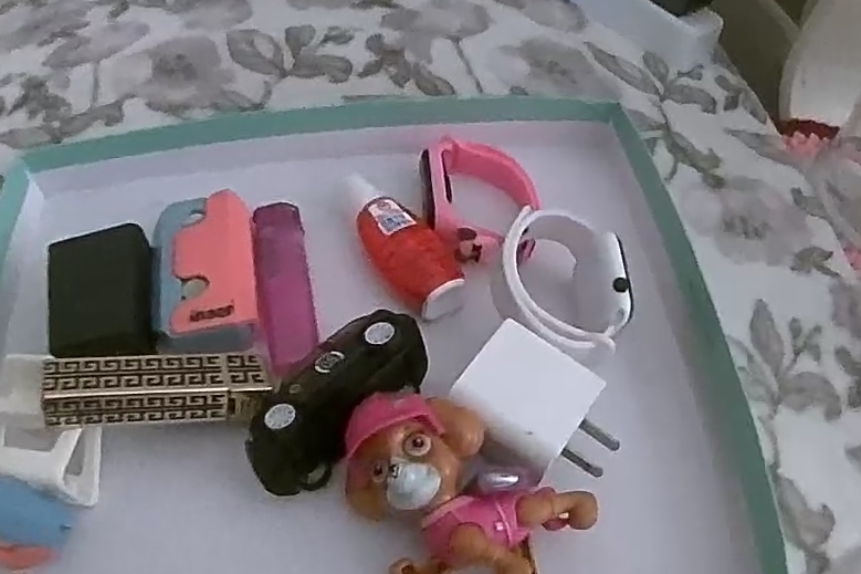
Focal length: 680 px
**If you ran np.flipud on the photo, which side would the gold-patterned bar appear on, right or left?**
Left

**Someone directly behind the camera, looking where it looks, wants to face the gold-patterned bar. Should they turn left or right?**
Left

